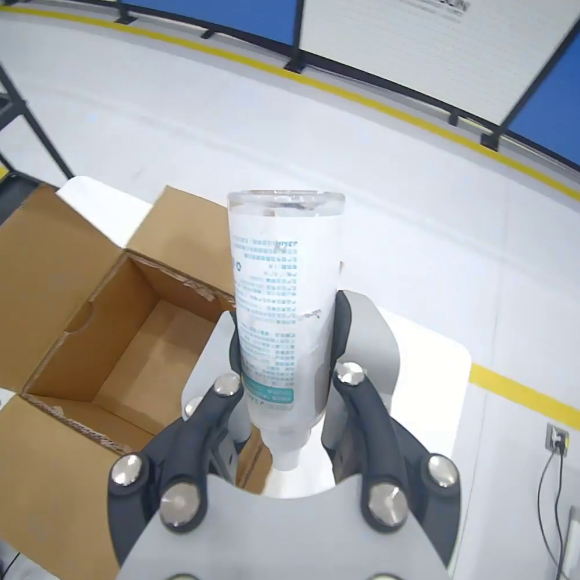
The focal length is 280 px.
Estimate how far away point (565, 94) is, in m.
1.459
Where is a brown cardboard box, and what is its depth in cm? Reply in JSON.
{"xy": [99, 332], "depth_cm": 41.2}
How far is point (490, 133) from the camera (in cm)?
185.5
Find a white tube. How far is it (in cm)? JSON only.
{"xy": [284, 234], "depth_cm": 8.4}
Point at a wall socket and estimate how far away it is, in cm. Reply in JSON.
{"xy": [553, 431], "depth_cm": 114.4}
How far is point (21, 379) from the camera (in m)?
0.318
